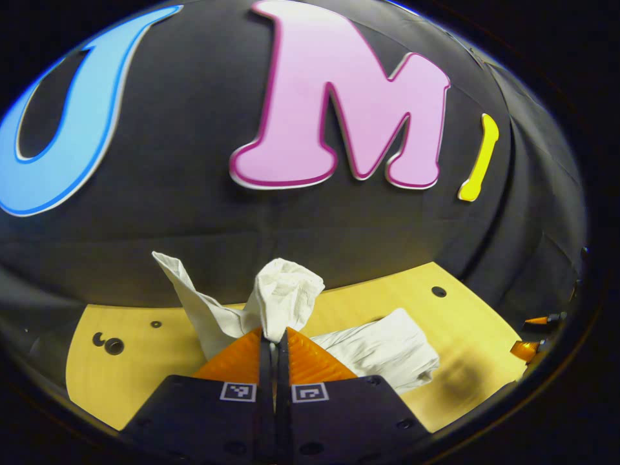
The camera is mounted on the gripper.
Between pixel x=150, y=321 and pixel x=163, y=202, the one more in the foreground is pixel x=163, y=202.
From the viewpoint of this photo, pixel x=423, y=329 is 38.1cm away.
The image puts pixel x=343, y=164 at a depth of 22.8cm.
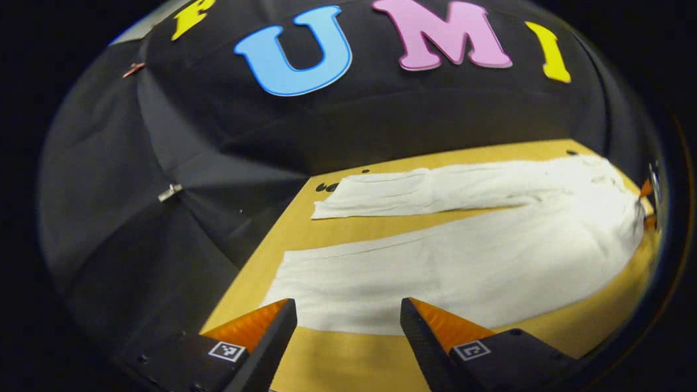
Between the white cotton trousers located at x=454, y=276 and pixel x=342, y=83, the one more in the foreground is the white cotton trousers located at x=454, y=276.
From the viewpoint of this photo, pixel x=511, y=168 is 45.2cm away.
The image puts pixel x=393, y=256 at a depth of 35.0cm.
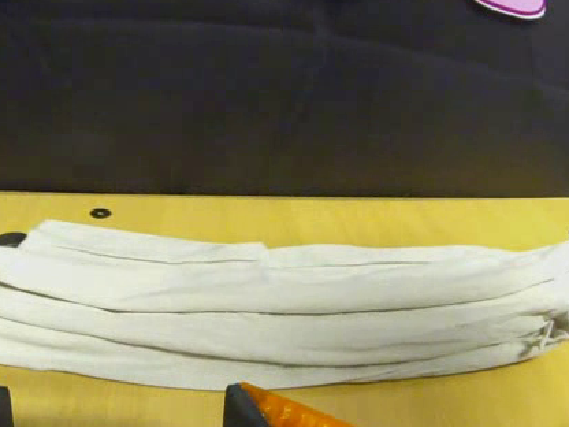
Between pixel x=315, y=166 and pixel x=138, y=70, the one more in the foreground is pixel x=138, y=70.
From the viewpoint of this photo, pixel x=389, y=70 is 46.9cm away.
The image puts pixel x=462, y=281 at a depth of 48.3cm.
